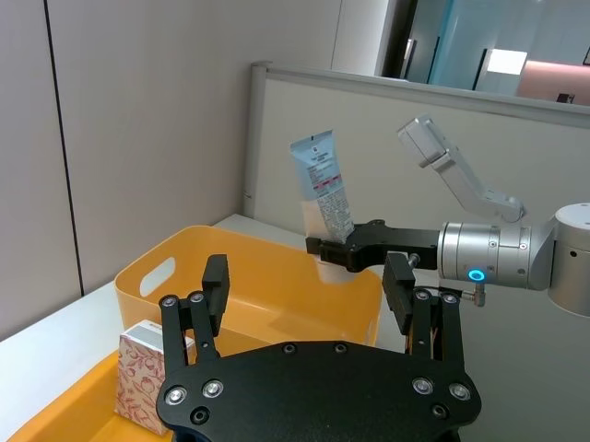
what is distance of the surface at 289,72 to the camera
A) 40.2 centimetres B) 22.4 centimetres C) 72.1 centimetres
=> C) 72.1 centimetres
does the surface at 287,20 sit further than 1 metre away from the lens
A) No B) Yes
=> A) No
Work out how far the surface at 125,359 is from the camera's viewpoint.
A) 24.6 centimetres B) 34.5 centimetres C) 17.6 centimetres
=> B) 34.5 centimetres
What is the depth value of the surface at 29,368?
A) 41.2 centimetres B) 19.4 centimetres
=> A) 41.2 centimetres
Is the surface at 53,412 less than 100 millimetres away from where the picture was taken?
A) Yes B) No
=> B) No
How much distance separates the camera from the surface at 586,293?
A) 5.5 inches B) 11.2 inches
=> B) 11.2 inches
